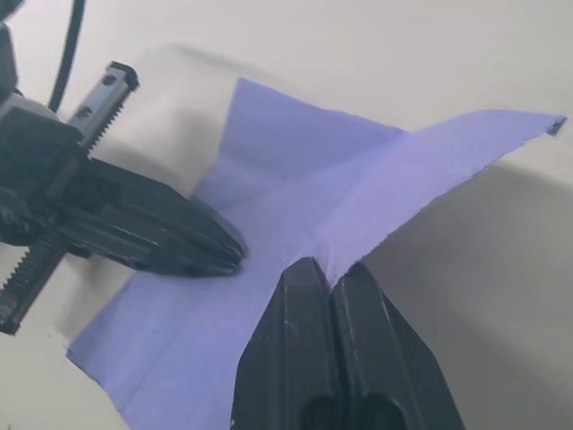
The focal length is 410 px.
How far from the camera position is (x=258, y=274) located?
13.2 cm

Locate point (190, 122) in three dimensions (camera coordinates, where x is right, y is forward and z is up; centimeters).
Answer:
(-4.2, 18.3, 4.1)

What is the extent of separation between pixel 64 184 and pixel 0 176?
0.019m

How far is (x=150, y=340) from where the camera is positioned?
0.140 m

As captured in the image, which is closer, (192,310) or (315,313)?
(315,313)

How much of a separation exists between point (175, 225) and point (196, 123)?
6.2 centimetres

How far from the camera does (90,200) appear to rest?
14.7 cm

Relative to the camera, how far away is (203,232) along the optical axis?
0.135 meters

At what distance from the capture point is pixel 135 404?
0.126 metres

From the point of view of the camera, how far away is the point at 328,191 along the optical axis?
138 millimetres

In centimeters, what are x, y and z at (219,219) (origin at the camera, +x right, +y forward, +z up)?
(-2.4, 14.8, -0.2)

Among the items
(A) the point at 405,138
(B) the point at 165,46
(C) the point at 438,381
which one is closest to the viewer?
(C) the point at 438,381

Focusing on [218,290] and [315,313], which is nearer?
[315,313]

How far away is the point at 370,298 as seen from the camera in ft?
0.237

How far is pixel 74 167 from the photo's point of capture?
145 mm

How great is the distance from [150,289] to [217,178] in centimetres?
4.8

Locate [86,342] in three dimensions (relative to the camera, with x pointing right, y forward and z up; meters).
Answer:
(-0.073, 0.148, -0.046)

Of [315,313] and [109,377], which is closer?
[315,313]

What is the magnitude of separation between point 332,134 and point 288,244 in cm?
4.3

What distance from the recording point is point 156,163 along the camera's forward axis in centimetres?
18.1

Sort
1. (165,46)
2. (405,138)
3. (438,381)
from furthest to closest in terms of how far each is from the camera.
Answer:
1. (165,46)
2. (405,138)
3. (438,381)
